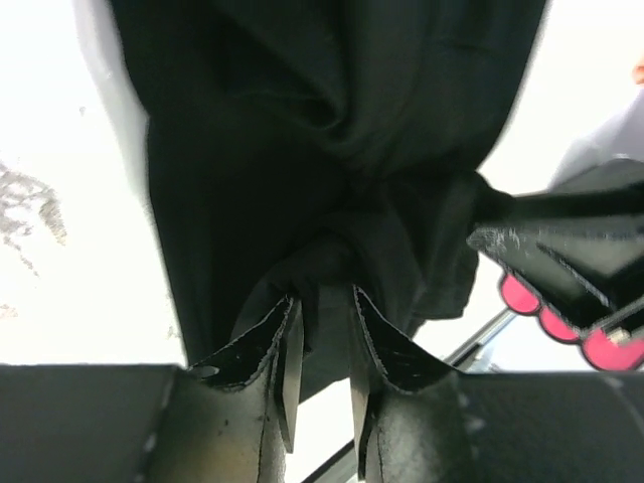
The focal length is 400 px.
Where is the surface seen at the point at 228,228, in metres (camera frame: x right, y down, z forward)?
(-0.041, -0.006, 0.164)

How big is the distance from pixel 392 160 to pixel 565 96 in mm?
243

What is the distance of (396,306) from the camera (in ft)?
0.644

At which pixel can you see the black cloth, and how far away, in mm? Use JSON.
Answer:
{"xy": [302, 121], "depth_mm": 138}

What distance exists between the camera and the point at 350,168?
7.28 inches

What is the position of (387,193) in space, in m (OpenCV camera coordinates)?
(0.031, -0.026, 0.205)

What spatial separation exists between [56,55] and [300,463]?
43.4 cm

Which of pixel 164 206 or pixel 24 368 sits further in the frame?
pixel 164 206

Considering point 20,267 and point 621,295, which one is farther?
point 621,295

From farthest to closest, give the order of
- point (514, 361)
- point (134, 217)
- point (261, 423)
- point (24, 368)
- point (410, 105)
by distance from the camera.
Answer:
point (514, 361), point (410, 105), point (134, 217), point (261, 423), point (24, 368)

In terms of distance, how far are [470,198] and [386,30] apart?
0.381ft

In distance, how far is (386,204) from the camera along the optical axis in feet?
0.663

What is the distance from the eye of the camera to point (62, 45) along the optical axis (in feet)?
0.326

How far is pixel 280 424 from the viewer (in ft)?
0.344

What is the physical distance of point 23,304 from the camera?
130 mm

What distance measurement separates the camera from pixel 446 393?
0.041 m

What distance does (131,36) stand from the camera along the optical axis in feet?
0.348

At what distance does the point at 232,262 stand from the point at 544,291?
0.562 ft
